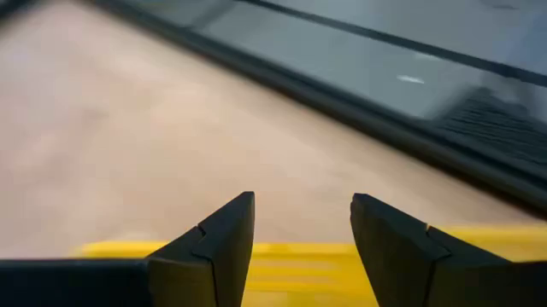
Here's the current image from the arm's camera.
**Question:** What's the distance from the claw tips to the tray located at column 282, row 255?
**Answer:** It's 3.6 cm.

